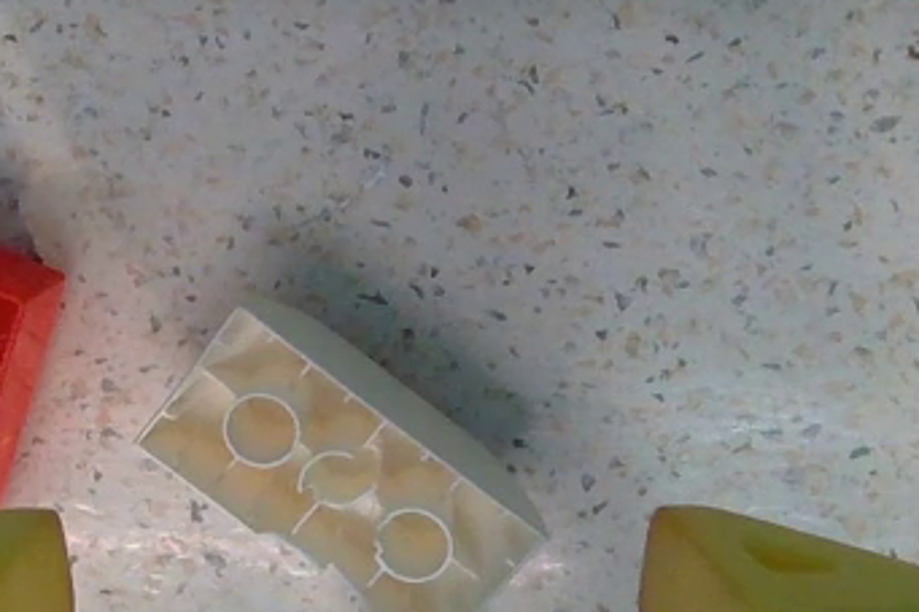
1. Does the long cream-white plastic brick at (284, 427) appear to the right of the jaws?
No
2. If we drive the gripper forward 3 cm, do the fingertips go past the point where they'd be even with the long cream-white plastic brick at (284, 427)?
No
